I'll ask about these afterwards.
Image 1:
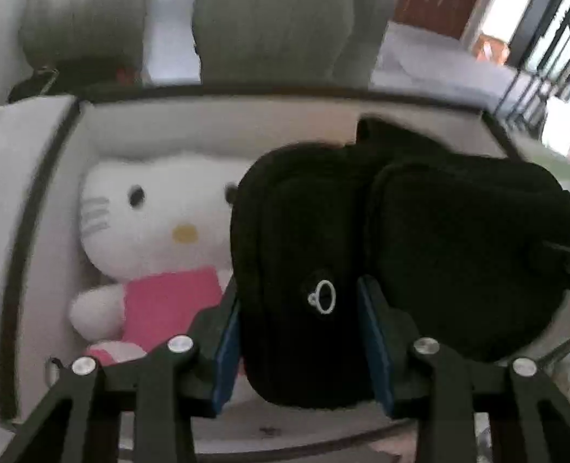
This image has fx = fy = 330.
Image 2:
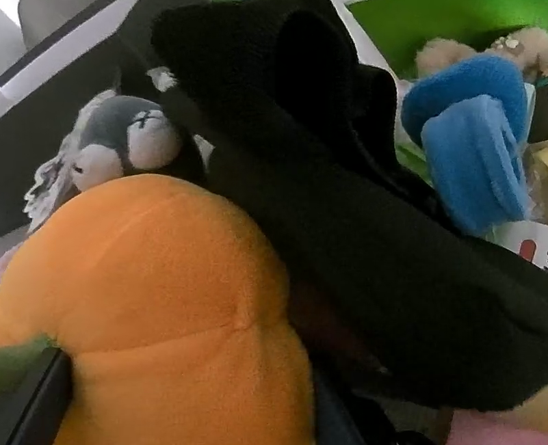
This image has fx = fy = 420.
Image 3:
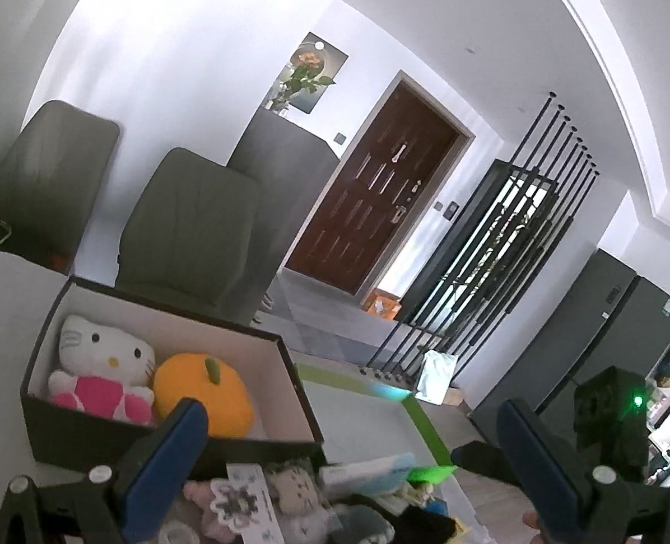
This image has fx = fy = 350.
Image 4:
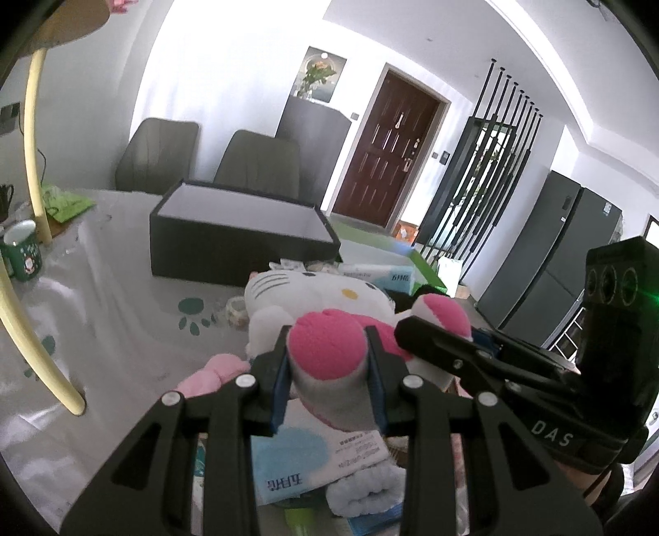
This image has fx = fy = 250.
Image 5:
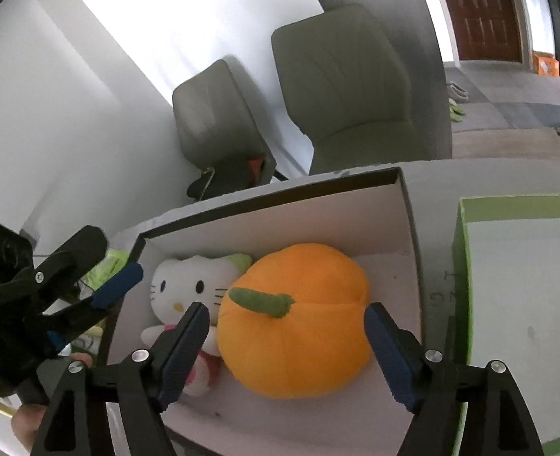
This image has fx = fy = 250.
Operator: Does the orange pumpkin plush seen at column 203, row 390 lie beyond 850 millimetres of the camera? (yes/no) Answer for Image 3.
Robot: no
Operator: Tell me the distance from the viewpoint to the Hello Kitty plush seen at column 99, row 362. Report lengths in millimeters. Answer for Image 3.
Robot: Estimated at 310 millimetres.
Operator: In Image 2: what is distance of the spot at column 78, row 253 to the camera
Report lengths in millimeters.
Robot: 105 millimetres or so.
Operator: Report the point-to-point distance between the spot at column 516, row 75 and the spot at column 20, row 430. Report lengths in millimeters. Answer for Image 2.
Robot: Around 186 millimetres.
